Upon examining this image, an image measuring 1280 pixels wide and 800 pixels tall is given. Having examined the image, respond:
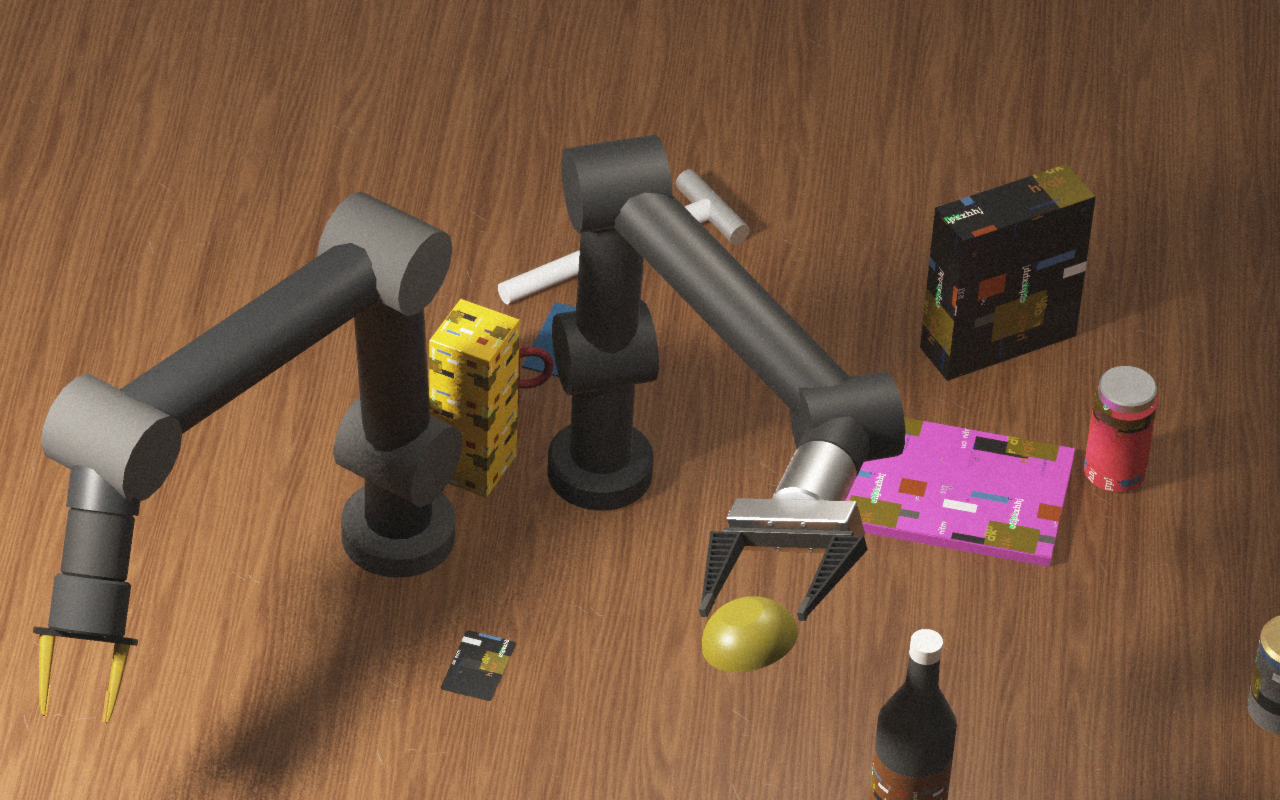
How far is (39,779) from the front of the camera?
448.2 centimetres

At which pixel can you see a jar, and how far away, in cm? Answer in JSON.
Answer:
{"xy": [1121, 429], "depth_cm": 475.1}

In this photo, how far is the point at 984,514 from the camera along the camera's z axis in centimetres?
477.3

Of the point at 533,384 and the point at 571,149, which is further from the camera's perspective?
the point at 533,384

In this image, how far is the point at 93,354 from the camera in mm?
4920

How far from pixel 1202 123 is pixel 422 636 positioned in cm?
121.7

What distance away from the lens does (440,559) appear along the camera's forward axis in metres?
4.70

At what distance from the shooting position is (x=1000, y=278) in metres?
4.87

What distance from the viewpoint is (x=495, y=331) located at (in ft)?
15.34

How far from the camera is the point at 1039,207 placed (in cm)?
483.4

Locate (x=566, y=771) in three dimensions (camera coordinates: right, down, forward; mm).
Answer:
(-73, 371, 4514)

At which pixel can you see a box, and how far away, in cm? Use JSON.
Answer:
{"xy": [477, 391], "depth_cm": 468.2}

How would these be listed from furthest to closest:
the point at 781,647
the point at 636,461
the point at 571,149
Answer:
1. the point at 636,461
2. the point at 571,149
3. the point at 781,647

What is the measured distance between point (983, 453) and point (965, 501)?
0.08m

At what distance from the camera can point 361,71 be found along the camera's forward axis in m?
5.28

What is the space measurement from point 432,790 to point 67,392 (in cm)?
56.1

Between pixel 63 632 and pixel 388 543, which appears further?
pixel 388 543

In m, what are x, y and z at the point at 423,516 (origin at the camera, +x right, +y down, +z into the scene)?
(-0.224, 0.121, 4.682)

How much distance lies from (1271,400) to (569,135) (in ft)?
2.86
